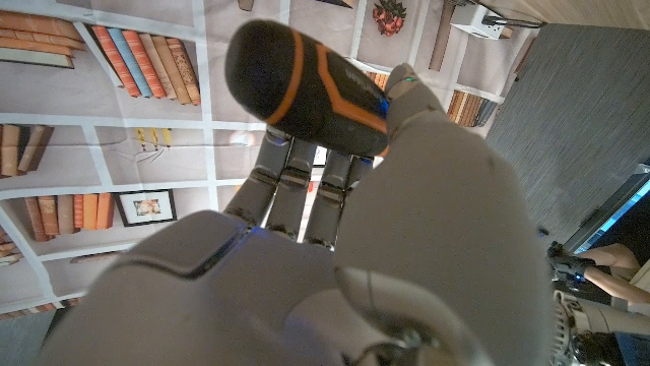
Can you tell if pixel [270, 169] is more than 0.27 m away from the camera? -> No.
